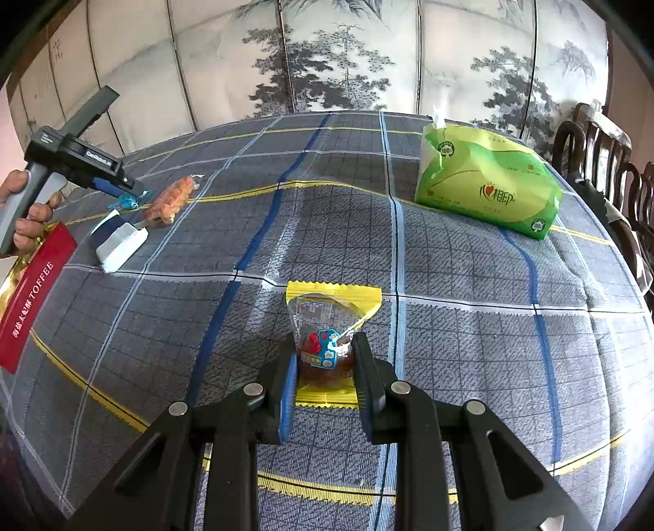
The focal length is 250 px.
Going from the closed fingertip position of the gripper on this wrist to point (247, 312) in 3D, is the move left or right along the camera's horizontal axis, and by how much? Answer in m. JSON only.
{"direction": "left", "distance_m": 0.049}

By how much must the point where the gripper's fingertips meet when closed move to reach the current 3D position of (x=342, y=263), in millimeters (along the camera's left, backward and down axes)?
(-10, -36, -45)

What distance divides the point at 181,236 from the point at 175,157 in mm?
294

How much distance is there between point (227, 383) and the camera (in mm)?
118

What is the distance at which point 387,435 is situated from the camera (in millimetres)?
64

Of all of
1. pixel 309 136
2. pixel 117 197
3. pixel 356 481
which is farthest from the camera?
pixel 309 136

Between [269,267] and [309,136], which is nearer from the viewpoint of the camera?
[269,267]

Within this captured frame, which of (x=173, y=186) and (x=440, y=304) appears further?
(x=173, y=186)

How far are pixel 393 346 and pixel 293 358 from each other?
57mm

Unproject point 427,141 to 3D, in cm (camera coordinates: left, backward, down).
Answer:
(-9.0, -18.7, -12.0)

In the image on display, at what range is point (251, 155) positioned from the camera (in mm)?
312

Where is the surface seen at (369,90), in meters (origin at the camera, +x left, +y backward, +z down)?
(-0.167, -0.756, -0.713)

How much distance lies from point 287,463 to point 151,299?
0.500 feet

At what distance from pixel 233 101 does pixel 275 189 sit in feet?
3.06

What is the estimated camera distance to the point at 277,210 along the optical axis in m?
0.21

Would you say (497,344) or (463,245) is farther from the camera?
(463,245)

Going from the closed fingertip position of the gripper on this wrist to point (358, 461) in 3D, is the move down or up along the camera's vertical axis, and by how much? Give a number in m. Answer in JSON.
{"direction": "down", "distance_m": 0.047}

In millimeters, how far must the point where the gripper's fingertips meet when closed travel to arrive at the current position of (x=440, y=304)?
71

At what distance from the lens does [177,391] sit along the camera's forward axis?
114 millimetres

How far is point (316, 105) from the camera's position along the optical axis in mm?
812

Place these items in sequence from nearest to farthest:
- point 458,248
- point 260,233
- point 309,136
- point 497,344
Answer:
point 497,344, point 458,248, point 260,233, point 309,136

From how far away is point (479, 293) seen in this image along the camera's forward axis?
0.14 meters

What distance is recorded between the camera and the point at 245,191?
0.24 meters

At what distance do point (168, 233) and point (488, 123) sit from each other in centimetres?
116.9

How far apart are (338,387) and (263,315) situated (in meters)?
0.07

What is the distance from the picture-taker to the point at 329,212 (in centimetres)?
19.5

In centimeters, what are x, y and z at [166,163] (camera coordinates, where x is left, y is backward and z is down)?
(29.5, -36.3, -21.0)
